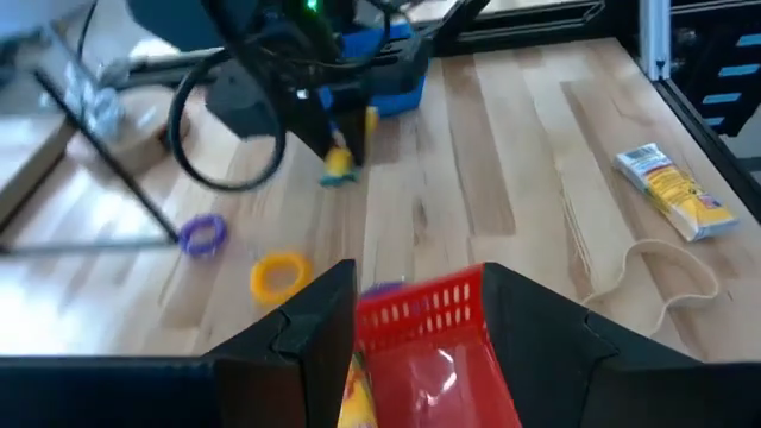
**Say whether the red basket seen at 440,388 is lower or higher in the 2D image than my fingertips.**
lower

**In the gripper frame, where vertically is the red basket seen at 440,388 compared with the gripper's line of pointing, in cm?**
13.7 down

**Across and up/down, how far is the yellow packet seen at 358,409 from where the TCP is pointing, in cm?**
2.5 left, 12.5 down

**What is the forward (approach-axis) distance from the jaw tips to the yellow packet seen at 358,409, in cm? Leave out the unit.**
7.4

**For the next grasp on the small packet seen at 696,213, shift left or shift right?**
right

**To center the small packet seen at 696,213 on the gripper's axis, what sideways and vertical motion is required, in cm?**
22.6 right, 4.0 down

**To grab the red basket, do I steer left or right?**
right

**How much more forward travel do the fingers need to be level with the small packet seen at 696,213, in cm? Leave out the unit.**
17.6

